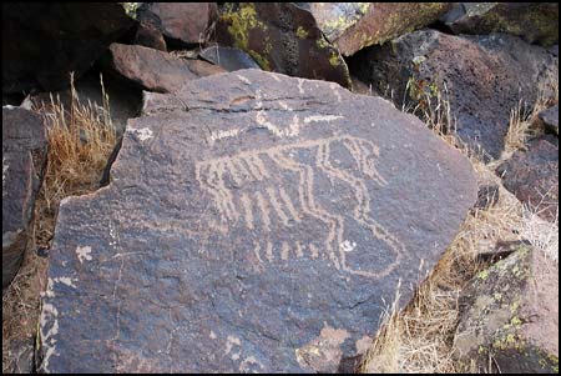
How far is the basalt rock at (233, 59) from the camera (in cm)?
462.9
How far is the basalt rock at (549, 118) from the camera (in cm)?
483.6
